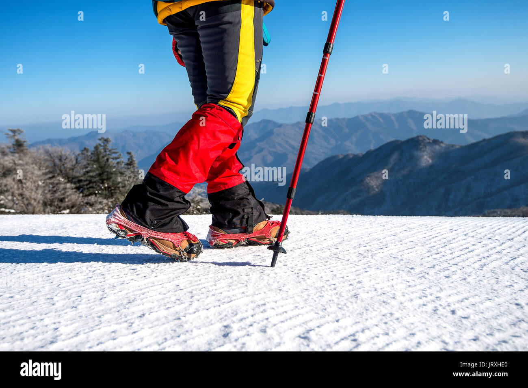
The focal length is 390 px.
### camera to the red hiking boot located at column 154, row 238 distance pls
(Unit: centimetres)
109.8 cm

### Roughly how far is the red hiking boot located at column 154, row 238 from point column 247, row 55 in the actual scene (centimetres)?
58.5 cm

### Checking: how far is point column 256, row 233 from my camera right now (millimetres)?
1161 mm

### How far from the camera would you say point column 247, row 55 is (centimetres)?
110.7 cm

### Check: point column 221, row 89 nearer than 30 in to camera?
no

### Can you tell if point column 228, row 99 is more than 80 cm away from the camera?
yes

